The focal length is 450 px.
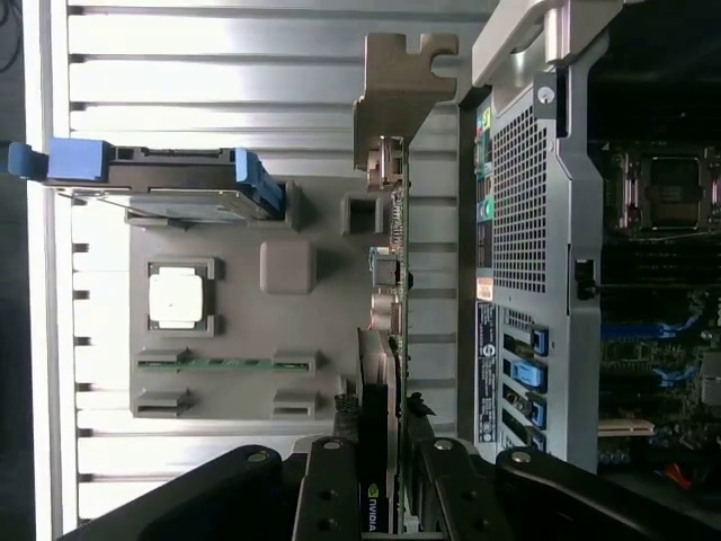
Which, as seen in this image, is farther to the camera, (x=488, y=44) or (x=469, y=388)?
(x=469, y=388)

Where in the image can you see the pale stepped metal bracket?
[398,102]

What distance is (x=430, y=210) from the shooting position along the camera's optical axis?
1.259 ft

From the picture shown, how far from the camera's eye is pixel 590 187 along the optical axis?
0.711ft

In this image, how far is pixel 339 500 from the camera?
0.267 ft

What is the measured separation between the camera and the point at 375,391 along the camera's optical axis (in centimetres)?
13.3

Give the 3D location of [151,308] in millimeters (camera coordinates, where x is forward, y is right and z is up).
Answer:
(356, -168, -26)

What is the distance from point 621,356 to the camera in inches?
14.73

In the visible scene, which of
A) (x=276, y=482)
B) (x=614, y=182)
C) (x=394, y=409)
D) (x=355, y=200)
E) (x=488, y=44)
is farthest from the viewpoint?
(x=614, y=182)

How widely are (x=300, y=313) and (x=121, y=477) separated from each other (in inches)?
8.38

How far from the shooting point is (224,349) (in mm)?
375

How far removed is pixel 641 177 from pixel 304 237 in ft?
0.938

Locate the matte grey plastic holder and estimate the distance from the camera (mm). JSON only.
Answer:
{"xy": [316, 361], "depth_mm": 355}

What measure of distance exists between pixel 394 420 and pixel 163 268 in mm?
289

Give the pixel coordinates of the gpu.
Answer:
(383,337)

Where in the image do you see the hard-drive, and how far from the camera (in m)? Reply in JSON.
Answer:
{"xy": [180, 187], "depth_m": 0.223}

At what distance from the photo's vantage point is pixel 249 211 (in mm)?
293

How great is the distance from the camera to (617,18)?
10.47 inches

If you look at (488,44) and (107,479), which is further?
(107,479)

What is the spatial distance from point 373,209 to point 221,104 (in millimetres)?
164

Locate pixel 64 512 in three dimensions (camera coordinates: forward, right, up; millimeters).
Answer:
(381, -256, -206)
